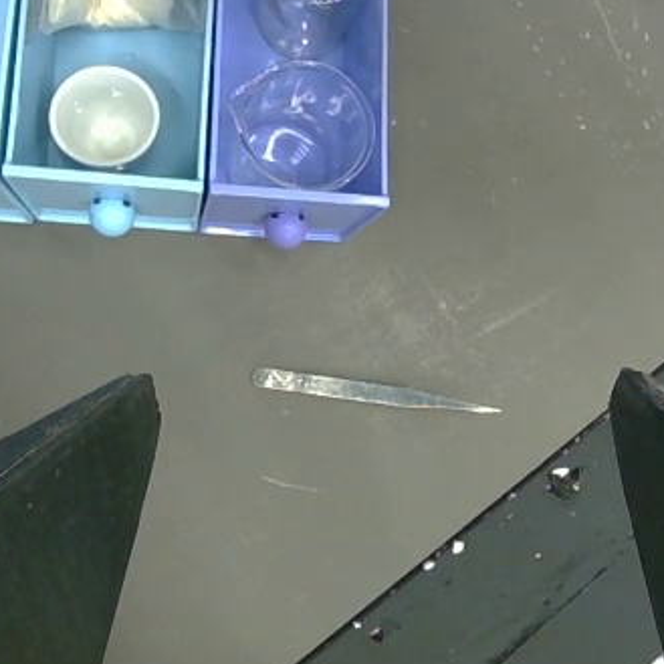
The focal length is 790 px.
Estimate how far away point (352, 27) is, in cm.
37.8
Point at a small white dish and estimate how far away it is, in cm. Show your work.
Pixel: (103, 116)
Opposite edges: (52, 106), (159, 127)
Size in the image = √((159 − 52)² + (127 − 106)²) = 109 px
Actual size ≈ 4.5 cm
Depth = focal length × actual size ÷ size in the image = 790 × 4.5 ÷ 109 = 32.6 cm
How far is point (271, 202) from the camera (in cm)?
32.8
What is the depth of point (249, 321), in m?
0.383
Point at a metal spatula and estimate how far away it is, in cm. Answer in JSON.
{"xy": [376, 392], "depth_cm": 39.4}
